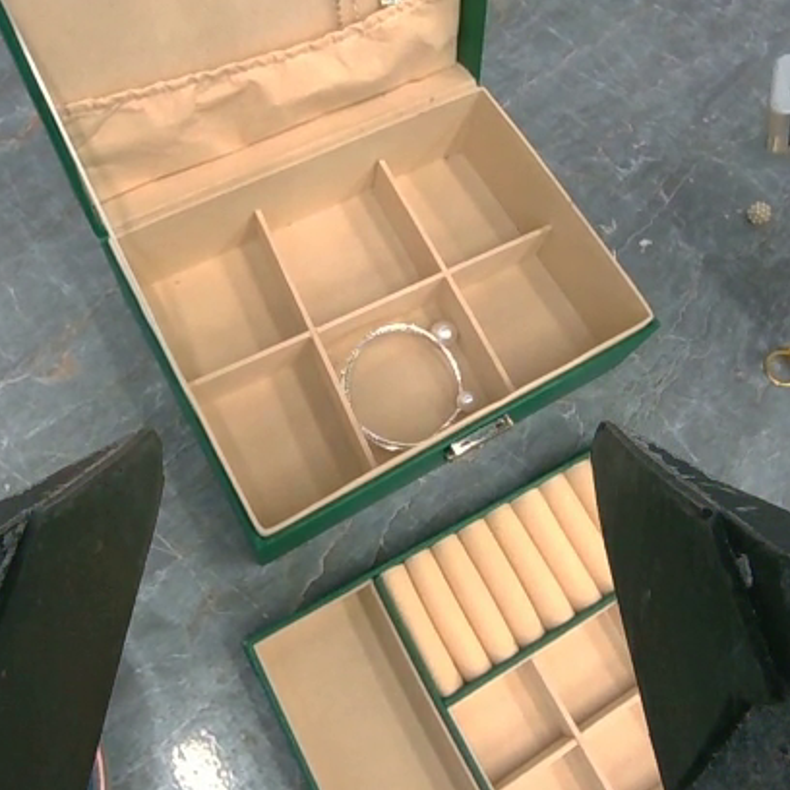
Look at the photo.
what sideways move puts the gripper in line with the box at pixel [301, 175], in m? 0.042 metres left.
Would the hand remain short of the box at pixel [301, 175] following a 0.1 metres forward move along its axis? Yes.
